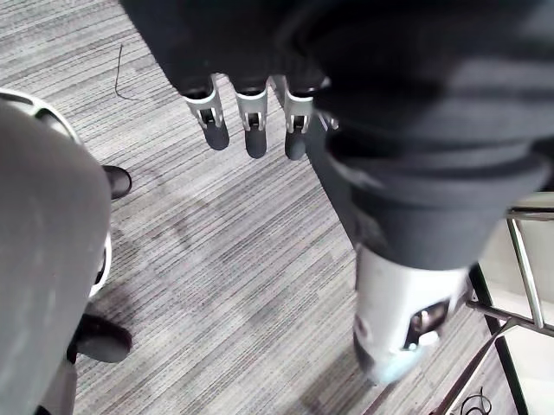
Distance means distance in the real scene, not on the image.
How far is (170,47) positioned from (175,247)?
0.55 m

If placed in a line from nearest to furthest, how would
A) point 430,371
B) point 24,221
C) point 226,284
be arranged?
point 24,221
point 226,284
point 430,371

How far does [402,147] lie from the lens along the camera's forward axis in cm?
5.7

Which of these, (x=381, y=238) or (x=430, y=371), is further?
(x=430, y=371)

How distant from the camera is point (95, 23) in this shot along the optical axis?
0.50 m

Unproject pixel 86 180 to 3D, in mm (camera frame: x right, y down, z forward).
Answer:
(-122, -21, 162)

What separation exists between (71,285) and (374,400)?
35.16 inches

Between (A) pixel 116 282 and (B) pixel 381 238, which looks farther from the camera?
(A) pixel 116 282

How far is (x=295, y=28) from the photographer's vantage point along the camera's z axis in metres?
0.06

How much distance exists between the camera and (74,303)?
0.480 ft

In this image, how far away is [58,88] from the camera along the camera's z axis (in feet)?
1.58

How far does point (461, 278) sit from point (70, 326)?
19.5cm

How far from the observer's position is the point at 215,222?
603mm

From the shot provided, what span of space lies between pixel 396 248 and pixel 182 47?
0.09 m

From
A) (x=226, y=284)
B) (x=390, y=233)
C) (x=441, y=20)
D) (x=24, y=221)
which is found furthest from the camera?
(x=226, y=284)

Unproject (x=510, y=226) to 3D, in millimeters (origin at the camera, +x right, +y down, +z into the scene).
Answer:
(548, 29, 640)

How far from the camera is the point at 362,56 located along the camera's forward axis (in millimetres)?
54

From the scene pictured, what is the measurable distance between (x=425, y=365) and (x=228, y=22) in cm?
106.2

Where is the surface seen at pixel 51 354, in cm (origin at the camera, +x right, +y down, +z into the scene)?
(-12.1, 7.3, 13.5)

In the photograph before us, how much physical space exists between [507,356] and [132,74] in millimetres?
1459

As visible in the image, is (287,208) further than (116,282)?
Yes

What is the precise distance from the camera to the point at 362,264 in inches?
3.47

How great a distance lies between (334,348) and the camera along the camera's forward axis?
72.0 centimetres
